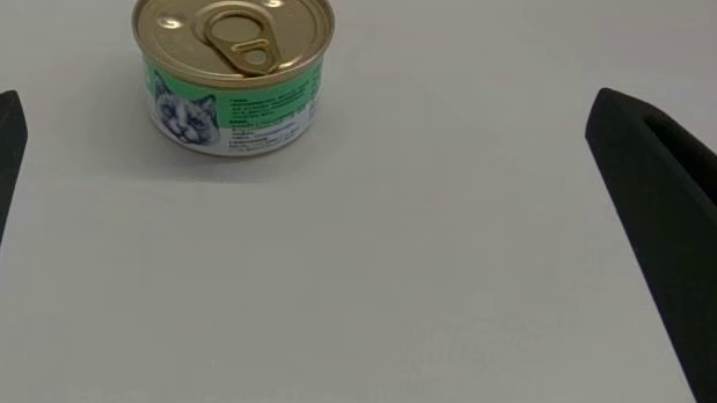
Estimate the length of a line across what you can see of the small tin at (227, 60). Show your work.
Real size ≈ 5.4 cm
Edge pixels: (144, 60), (321, 60)
Size in the image = 321 − 144 = 177 px
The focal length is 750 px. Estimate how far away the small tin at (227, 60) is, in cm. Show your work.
Depth = focal length × real size ÷ size in the image = 750 × 5.4 ÷ 177 = 22.9 cm
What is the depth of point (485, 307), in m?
0.205
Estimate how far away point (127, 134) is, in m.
0.252
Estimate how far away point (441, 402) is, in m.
0.184
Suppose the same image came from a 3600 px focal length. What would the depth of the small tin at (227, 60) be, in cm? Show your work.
Depth = focal length × real size ÷ size in the image = 3600 × 5.4 ÷ 177 = 109.8 cm
